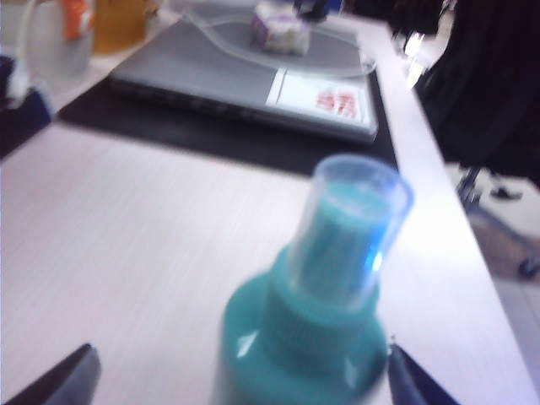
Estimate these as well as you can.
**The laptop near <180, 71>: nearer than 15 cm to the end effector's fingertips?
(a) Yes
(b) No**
(b) No

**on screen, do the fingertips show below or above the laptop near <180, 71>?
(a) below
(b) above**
(a) below

